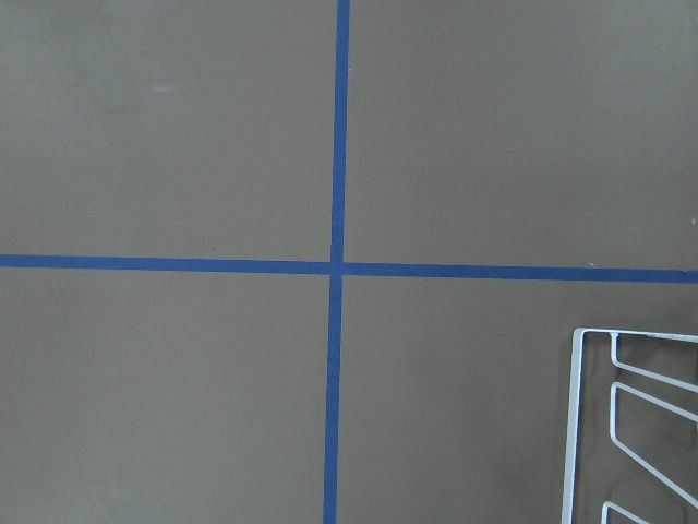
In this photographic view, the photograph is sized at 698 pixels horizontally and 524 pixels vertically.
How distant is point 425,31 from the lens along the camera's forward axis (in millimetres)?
409

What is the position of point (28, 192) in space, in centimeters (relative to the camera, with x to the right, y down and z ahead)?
(-26.4, -5.9, 41.6)

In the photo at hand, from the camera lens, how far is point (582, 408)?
1.272 ft

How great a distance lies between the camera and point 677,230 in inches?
15.47

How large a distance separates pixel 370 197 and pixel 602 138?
189 mm

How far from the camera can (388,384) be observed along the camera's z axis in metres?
0.396

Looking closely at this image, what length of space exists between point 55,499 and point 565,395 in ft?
1.348

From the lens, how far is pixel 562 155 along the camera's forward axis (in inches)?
15.74

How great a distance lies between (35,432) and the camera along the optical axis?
1.331 ft

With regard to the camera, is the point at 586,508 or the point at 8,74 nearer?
the point at 586,508

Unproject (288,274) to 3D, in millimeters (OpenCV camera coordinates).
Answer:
(-48, 8, 404)

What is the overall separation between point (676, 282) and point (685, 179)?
0.265 ft

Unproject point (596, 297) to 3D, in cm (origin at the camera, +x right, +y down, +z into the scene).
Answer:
(19.2, 2.6, 39.3)

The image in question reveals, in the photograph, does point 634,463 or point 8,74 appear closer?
point 634,463

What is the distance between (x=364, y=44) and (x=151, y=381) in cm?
32.1

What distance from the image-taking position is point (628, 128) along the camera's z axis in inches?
15.69

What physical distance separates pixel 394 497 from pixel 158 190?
0.307 m

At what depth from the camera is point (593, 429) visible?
38.7 centimetres

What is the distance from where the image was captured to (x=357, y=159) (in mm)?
406

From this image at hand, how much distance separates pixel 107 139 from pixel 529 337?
1.231 feet
